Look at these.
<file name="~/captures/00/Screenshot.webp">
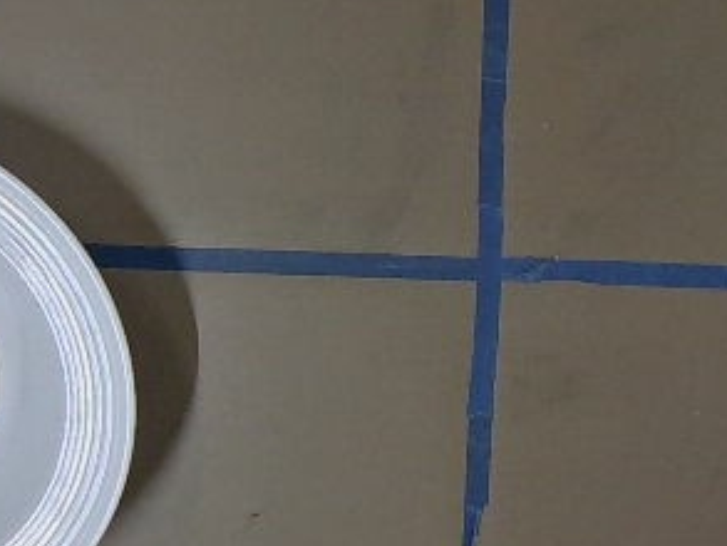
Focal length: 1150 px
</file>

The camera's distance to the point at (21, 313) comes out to 0.476 metres.
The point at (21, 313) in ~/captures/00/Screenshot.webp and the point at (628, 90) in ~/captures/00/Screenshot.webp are 0.259 metres apart.
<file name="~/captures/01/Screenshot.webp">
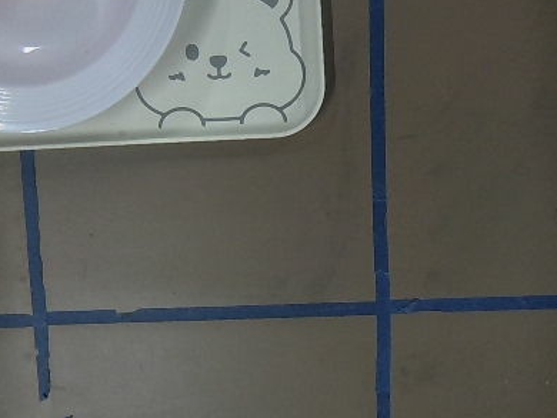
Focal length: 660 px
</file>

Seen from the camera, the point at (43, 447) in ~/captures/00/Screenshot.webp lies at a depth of 0.487 metres.
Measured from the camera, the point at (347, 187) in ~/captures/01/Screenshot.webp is 0.461 metres away.
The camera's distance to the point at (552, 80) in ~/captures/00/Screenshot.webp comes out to 0.446 metres.
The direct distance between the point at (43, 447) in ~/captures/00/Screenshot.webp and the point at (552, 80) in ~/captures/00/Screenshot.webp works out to 0.255 metres.
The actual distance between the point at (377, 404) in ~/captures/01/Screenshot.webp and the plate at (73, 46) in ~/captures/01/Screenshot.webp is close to 0.329 metres.
